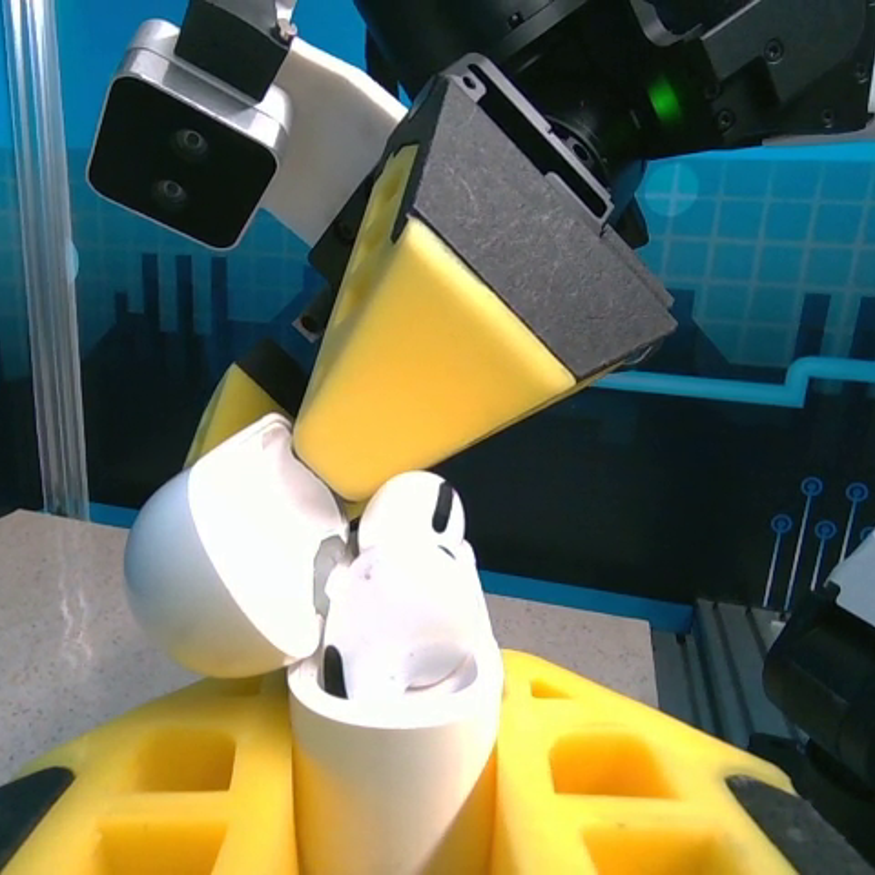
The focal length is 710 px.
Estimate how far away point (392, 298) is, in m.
0.10
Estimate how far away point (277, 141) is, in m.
0.17
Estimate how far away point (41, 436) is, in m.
0.84
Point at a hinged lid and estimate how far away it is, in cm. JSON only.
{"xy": [214, 575], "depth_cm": 6.1}
